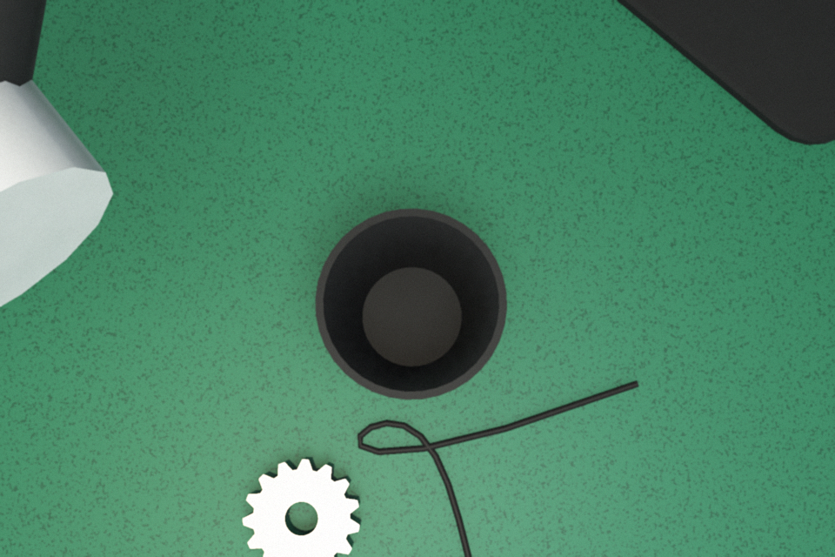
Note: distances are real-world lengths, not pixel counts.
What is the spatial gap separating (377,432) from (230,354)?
2.94 inches

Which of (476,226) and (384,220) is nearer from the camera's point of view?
(384,220)

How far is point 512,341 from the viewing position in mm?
437

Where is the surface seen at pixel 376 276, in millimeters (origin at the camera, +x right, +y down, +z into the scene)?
(-18, -1, 428)

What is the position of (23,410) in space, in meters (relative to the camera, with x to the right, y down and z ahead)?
(-0.176, 0.059, 0.433)

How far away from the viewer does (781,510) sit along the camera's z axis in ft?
1.41

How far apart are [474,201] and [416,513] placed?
142 mm

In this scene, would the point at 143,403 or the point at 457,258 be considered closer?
the point at 457,258

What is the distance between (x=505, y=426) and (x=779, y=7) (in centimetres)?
22.8

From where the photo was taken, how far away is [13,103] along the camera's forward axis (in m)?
0.18

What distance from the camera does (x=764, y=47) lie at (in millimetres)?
442

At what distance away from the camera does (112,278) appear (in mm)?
440

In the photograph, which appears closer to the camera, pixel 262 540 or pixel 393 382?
pixel 393 382

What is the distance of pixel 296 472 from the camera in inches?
16.29

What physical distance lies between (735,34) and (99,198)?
1.097ft

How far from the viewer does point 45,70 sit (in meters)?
0.45

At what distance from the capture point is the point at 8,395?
0.43m

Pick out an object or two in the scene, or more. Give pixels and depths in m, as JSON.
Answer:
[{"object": "gear", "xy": [313, 492], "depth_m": 0.413}]
